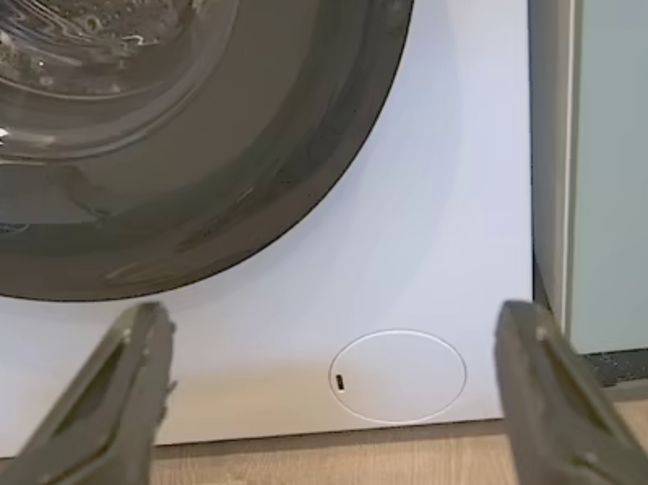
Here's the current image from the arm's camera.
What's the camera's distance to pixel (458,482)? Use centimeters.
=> 68.6cm
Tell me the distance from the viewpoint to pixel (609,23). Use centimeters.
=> 49.5cm
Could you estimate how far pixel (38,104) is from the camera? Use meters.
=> 0.538m
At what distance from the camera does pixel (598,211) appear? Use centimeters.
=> 58.0cm
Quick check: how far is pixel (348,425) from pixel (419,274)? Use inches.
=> 7.1in
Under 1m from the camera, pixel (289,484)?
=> yep
